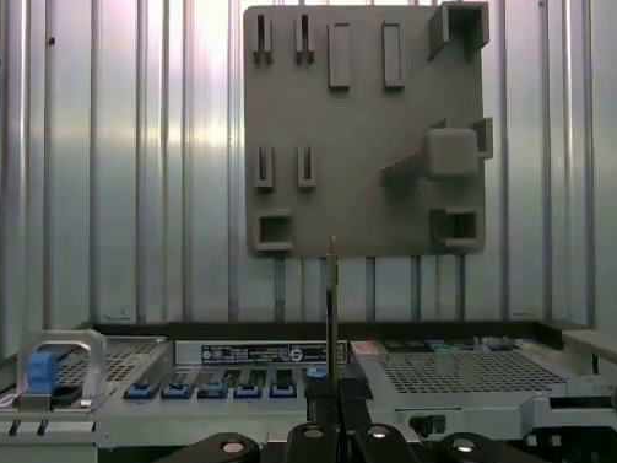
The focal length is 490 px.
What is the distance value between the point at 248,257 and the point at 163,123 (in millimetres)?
137

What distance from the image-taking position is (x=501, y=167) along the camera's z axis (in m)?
0.430

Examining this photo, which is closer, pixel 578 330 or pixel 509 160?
pixel 578 330

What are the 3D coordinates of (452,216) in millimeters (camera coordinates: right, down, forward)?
(119, -12, 403)

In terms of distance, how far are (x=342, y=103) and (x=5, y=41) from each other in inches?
11.69

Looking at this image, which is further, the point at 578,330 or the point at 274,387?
the point at 578,330

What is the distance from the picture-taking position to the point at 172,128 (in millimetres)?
417

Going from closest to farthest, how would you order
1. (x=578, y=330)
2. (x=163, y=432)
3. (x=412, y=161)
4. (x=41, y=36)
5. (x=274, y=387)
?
1. (x=163, y=432)
2. (x=274, y=387)
3. (x=412, y=161)
4. (x=578, y=330)
5. (x=41, y=36)

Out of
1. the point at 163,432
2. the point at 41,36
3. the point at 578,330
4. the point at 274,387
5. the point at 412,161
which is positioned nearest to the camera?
the point at 163,432

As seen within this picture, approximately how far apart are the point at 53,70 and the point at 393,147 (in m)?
0.302

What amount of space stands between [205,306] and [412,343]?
6.96 inches

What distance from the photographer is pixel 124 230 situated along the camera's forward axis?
0.417 metres

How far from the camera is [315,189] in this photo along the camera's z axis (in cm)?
41.7

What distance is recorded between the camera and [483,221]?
16.70 inches

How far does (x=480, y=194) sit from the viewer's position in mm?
423

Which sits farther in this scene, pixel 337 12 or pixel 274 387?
pixel 337 12

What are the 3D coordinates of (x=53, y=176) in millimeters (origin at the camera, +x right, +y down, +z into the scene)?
(-220, -48, 414)

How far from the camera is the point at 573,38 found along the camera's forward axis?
43.2 cm

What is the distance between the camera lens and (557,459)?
417mm

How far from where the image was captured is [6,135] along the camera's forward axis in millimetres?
410

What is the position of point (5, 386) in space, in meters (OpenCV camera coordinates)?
(-0.174, 0.089, 0.278)

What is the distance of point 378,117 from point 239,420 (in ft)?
0.894

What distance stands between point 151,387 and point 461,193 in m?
0.291
